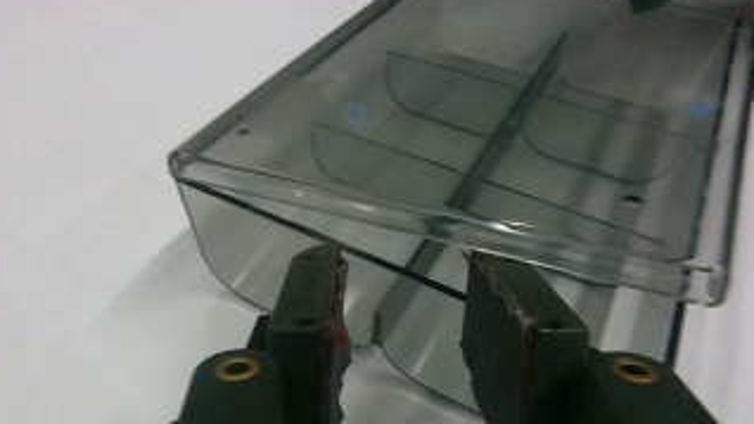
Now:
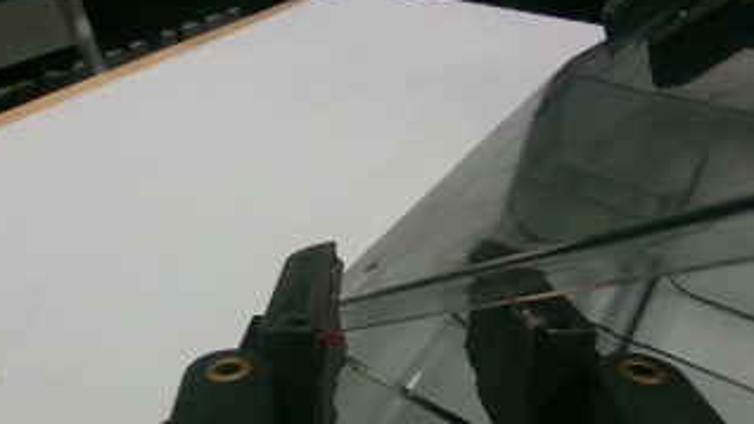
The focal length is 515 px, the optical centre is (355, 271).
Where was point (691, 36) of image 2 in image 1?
moved
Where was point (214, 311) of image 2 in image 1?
[101, 184]
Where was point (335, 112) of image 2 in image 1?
[229, 6]
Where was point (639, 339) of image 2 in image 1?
[492, 189]
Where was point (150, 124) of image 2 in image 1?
[33, 19]
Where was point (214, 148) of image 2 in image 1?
[103, 40]
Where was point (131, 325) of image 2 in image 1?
[17, 200]
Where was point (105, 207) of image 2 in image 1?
out of view
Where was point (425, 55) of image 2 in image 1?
out of view
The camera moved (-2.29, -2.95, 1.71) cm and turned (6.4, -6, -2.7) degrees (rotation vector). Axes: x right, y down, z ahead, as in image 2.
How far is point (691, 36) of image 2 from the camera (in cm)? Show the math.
Match in image 1: it moved, so can't triangulate
Depth by eye ~ 17.5 cm
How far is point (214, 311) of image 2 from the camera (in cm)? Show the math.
Match in image 1: (101, 184)
Lens distortion: small
Without the rotation = (101, 184) rotated by (-6.4, 6, 2.7) degrees = (171, 235)
Disparity in y = 235 - 311 = -76 px
Pixels from centre = 235 - 271 = -36 px
Depth = (focal length * move down - pixels from centre * move ahead) / disparity = (515 * (-2.95) - (-36) * 1.71) / (-76) = (-1519.25 - (-61.56)) / (-76) = -1457.69 / (-76) = 19.2 cm
